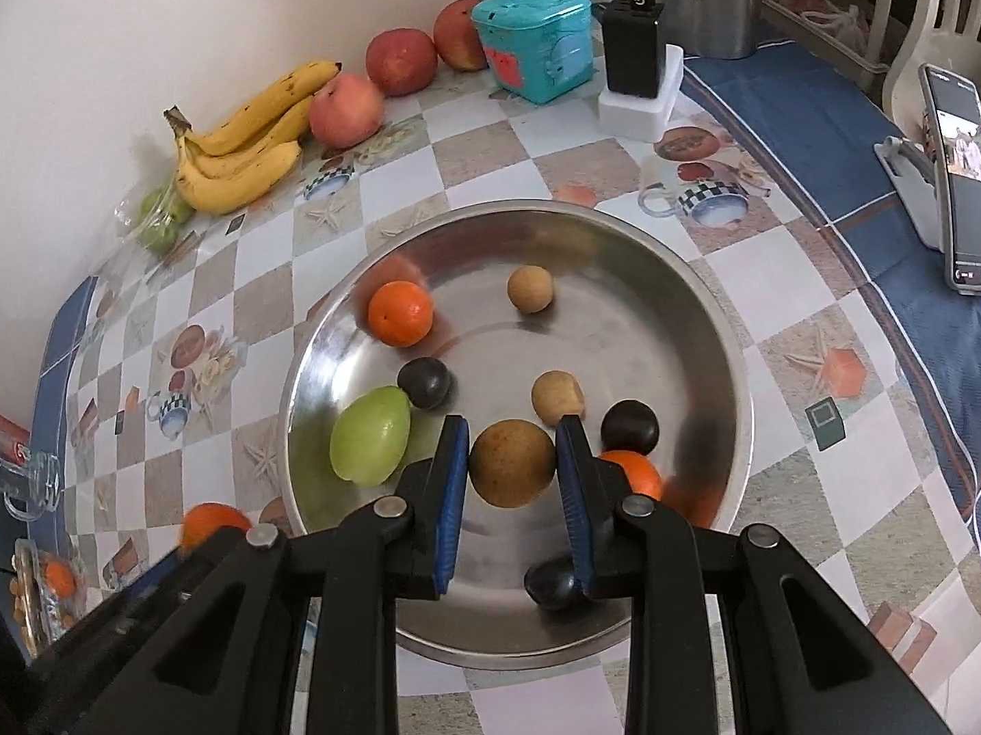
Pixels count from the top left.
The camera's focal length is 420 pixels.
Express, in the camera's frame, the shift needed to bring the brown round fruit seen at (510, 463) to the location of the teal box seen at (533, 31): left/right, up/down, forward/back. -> right 0.019 meters, then up 0.253 meters, then forward 0.144 meters
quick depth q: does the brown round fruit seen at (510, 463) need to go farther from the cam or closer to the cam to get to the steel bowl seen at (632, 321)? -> farther
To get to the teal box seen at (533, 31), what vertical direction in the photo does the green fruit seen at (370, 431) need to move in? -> up
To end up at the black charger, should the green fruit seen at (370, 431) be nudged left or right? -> right
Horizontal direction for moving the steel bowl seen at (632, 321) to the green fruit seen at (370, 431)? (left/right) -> left
